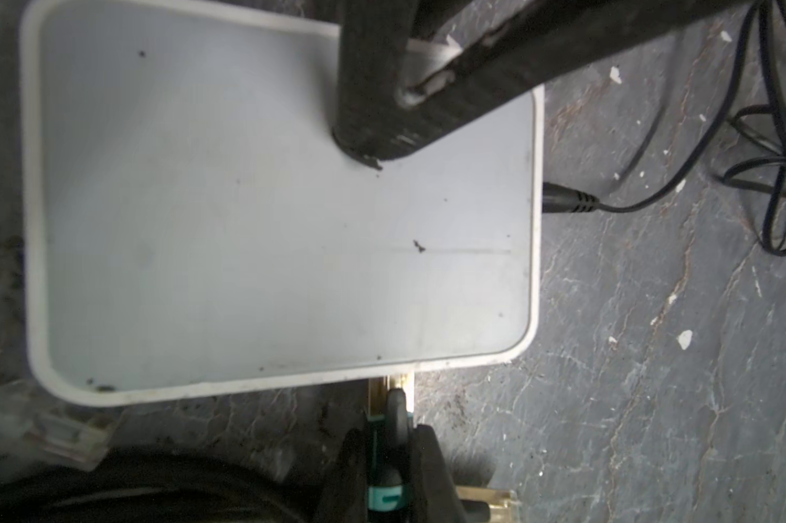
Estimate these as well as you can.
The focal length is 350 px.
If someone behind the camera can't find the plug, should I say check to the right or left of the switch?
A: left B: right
B
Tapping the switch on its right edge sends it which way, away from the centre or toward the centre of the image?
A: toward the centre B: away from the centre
B
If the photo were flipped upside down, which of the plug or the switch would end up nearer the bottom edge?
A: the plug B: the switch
B
